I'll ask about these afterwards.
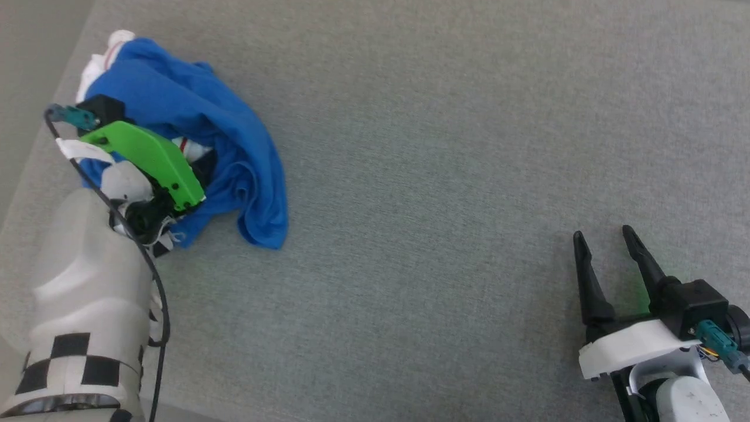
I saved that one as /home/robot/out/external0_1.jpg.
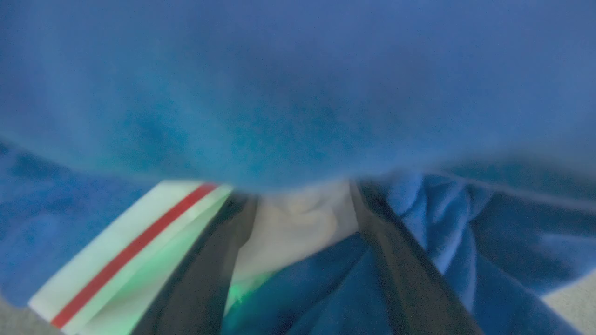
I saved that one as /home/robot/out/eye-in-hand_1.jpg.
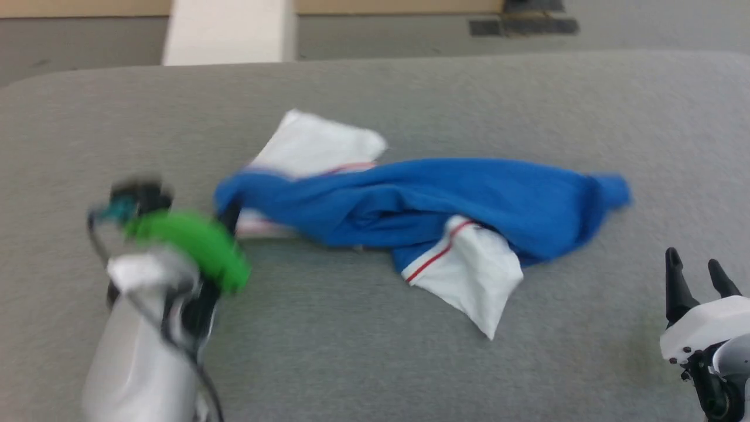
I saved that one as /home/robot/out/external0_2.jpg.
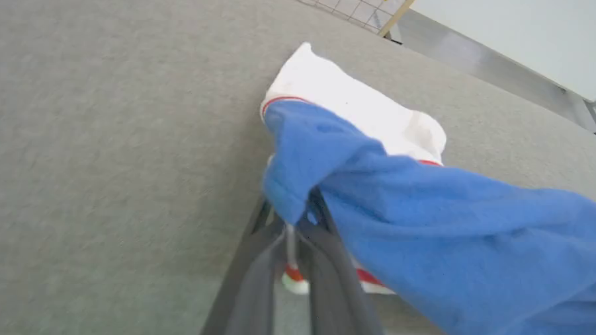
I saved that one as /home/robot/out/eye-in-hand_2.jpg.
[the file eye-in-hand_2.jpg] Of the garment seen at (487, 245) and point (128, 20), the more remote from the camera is point (128, 20).
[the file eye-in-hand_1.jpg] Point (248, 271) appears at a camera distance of 3.8 inches.
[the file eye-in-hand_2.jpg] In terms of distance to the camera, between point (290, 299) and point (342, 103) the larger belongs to point (342, 103).
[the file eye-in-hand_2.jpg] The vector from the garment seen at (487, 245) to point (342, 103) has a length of 4.7 inches.
